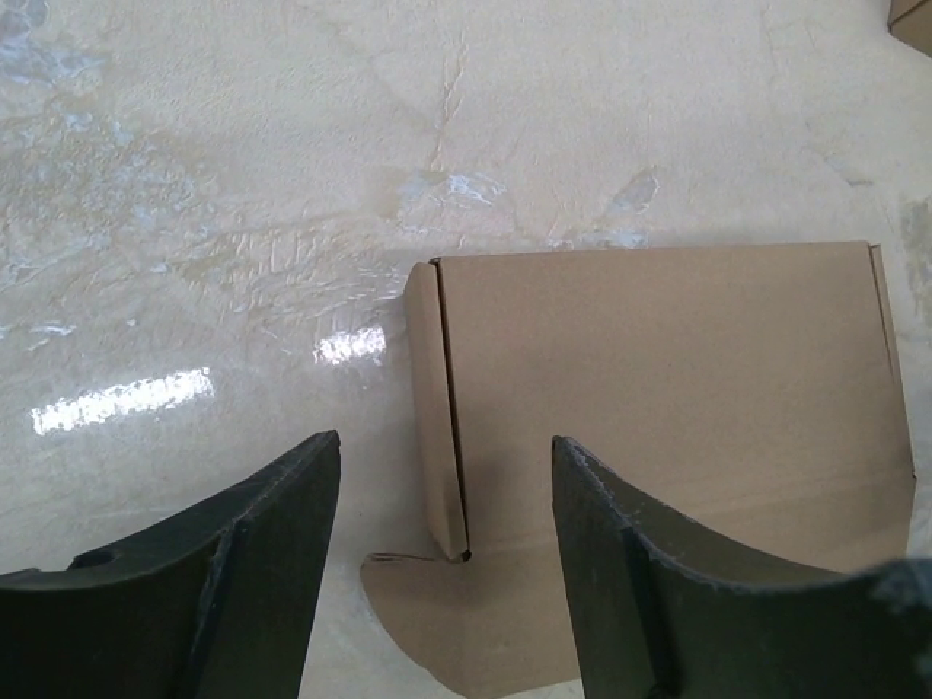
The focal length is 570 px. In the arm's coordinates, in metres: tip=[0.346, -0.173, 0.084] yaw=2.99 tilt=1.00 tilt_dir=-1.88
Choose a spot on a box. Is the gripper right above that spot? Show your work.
Box: pixel (730, 374)
Going straight down, the gripper lands at: (425, 445)
Offset right in the picture ≈ 0.105 m
Offset up in the picture ≈ 0.024 m
Picture right, in the arm's axes = (cos(yaw), sin(yaw)) = (cos(2.99), sin(2.99)) = (-0.989, 0.151)
Picture up, in the arm's axes = (-sin(yaw), cos(yaw)) = (-0.151, -0.989)
Move = offset right * picture right + offset up * picture up = 0.105 * (-0.989, 0.151) + 0.024 * (-0.151, -0.989) = (-0.107, -0.008) m
New position = tip + move = (0.346, -0.173) + (-0.107, -0.008) = (0.239, -0.181) m
Length of the move = sqrt((-0.107)^2 + (-0.008)^2) = 0.107 m
Lined up (within 0.02 m)? 0.107 >= 0.02, so no
